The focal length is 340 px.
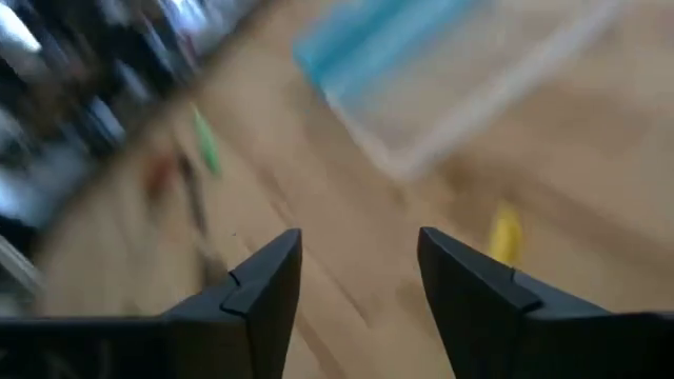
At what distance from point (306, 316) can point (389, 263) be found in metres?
0.073

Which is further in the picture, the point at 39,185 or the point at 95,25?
the point at 39,185

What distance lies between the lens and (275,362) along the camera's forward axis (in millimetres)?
75

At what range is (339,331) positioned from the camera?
236mm

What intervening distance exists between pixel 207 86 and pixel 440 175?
1.433 ft

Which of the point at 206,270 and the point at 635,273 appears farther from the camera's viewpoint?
the point at 206,270

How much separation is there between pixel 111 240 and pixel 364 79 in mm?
391

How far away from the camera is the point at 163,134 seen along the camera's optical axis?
1.779 feet

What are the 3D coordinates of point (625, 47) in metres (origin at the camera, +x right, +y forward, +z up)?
(0.200, 0.235, 0.098)

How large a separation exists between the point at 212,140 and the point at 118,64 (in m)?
0.281

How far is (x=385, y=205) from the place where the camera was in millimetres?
268

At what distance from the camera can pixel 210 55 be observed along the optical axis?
61.4 centimetres

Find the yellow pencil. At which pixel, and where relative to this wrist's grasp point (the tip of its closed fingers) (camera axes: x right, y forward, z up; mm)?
[506,234], offset (91, 96, -8)

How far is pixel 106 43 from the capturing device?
561mm

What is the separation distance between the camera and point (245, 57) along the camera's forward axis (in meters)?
0.535

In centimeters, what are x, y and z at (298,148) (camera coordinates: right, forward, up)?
(-3.9, 35.6, 4.2)

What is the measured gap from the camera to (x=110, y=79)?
58.5 cm
